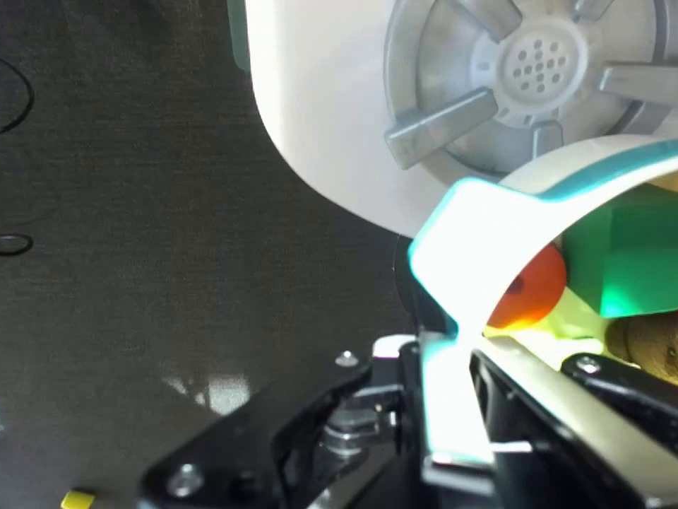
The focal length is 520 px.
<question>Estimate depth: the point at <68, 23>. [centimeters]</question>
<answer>95.5</answer>
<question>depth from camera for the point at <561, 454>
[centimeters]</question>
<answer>9.2</answer>
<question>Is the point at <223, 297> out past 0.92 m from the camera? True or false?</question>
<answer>true</answer>
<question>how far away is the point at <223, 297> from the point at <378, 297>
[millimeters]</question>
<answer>395</answer>
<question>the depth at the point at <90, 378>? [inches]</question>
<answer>57.5</answer>
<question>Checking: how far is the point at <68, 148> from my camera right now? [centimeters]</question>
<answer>108.8</answer>
